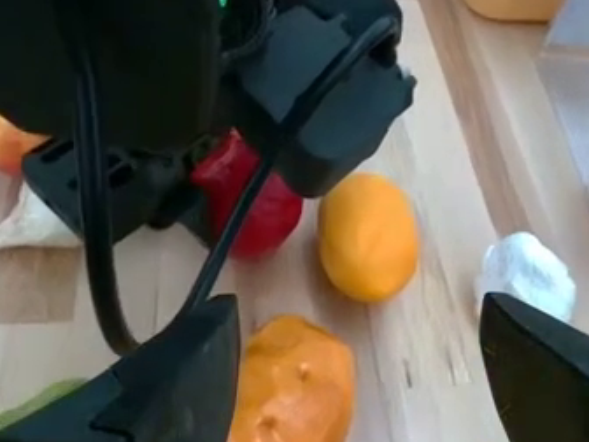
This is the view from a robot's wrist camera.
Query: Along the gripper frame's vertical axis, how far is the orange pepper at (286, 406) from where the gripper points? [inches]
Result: Down: 4.0 in.
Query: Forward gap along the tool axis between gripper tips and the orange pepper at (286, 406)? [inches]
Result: 4.1 in.
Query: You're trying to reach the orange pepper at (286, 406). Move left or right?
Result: Left.
